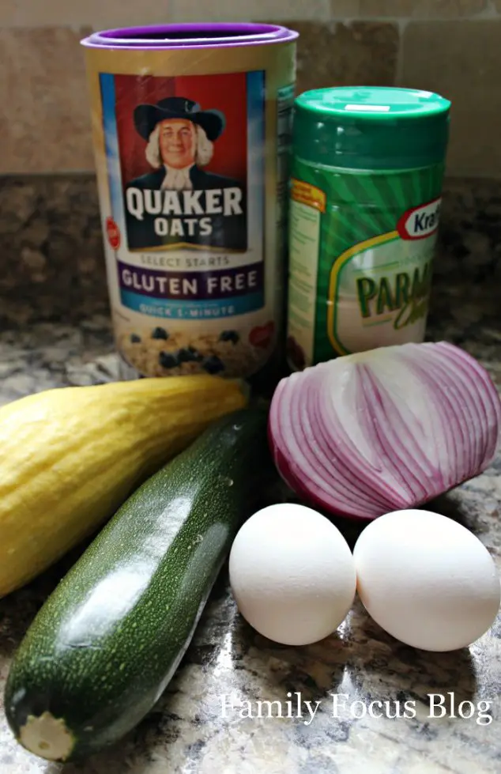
| the white egg at 292,574 width across | 4.7 centimetres. |
| the green zucchini at 135,597_width | 4.9 centimetres. |
| depth at the white egg at 292,574 | 42.8 centimetres. |
| the purple plastic lid at 190,35 end-to-end length | 10.1 centimetres. |
| the green shaker lid at 371,127 major axis length | 6.7 centimetres. |
| the purple plastic lid at 190,35 camera depth | 55.0 centimetres. |
